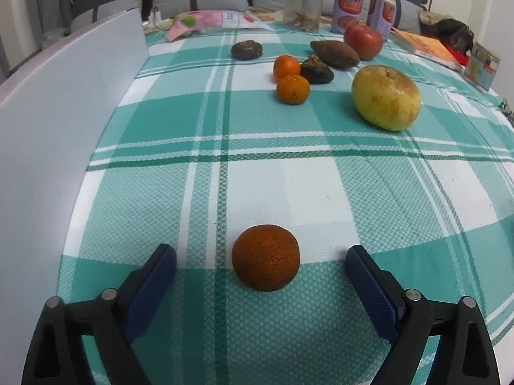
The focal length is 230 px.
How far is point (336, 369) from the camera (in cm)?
7.6
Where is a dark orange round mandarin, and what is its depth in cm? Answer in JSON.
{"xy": [265, 253], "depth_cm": 9.1}
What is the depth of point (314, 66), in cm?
21.4
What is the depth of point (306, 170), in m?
0.151
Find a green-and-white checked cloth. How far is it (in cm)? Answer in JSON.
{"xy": [198, 157], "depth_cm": 15.9}
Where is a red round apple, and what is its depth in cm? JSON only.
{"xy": [360, 38], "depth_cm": 26.8}
